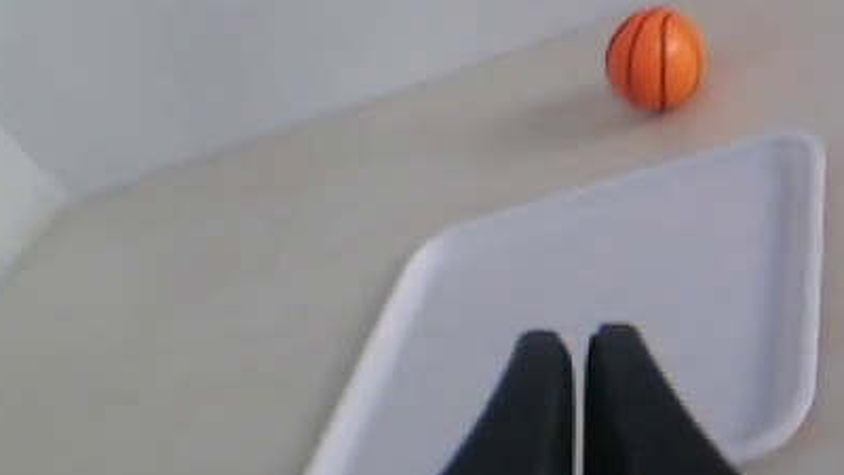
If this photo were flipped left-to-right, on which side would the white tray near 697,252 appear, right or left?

left

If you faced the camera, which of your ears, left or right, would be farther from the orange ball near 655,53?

right

